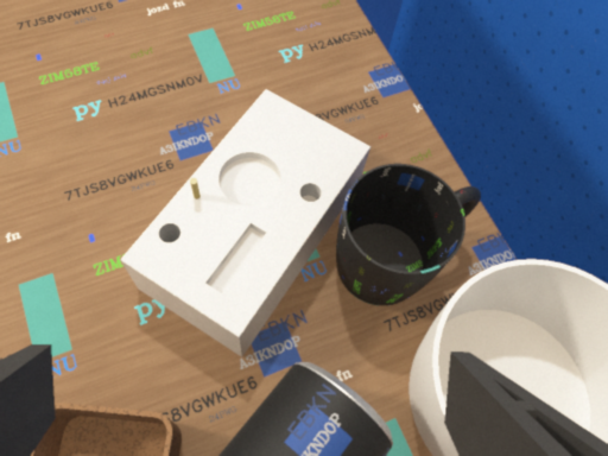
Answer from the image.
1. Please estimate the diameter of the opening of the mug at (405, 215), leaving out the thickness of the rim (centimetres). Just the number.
7.3
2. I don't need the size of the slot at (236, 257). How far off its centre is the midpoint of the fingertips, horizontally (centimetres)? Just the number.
11.1
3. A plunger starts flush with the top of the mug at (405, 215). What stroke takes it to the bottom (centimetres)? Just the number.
7.7
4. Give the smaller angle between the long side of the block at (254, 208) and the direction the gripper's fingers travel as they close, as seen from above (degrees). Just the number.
58
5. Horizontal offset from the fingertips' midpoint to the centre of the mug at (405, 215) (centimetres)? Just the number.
15.4
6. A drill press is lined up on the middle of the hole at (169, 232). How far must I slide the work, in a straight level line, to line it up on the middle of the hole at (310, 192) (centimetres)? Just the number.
9.6
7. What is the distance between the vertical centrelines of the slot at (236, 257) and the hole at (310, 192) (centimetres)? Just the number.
6.7
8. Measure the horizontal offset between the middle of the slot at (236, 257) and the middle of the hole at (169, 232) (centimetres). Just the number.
4.6
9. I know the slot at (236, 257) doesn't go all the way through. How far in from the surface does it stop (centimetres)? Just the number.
0.7
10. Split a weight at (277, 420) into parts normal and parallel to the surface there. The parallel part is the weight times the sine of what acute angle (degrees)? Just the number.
37
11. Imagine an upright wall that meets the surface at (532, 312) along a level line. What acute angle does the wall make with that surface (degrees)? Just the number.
7
